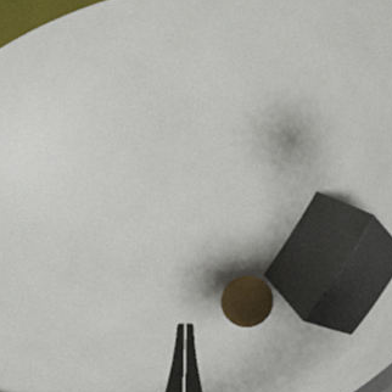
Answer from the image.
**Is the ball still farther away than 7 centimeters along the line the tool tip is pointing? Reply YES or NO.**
NO

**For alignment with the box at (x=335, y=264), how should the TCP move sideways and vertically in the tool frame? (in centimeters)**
10.1 centimeters right, then 2.7 centimeters up

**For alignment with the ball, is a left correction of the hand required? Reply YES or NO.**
NO

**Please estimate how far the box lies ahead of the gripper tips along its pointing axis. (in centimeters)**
1.9 centimeters

